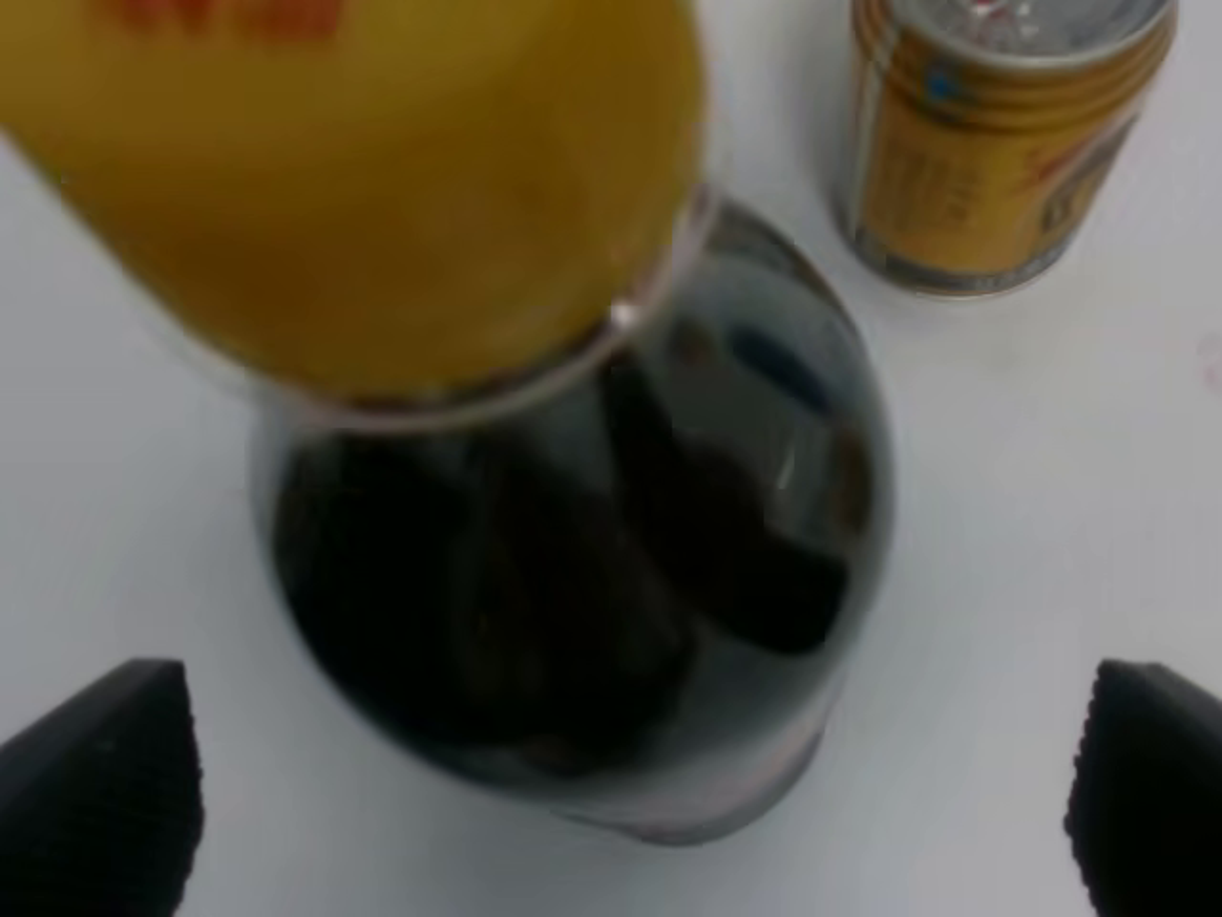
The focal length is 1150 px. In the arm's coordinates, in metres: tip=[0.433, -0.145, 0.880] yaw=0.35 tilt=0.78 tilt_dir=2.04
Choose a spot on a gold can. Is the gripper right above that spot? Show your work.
Gold can: pixel (995, 106)
Where the gripper would land: (710, 853)
Error right in the image: about 0.063 m
Error up in the image: about 0.130 m
Image right, in the arm's axes = (cos(yaw), sin(yaw)) = (cos(0.35), sin(0.35)) = (0.939, 0.343)
Image up, in the arm's axes = (-sin(yaw), cos(yaw)) = (-0.343, 0.939)
Move = error right * image right + error up * image up = 0.063 * (0.939, 0.343) + 0.130 * (-0.343, 0.939) = (0.015, 0.144) m
New position = tip + move = (0.433, -0.145) + (0.015, 0.144) = (0.448, -0.001) m
Distance to move = sqrt(0.015^2 + 0.144^2) = 0.145 m
Lined up (within 0.02 m)? 0.145 >= 0.02, so no
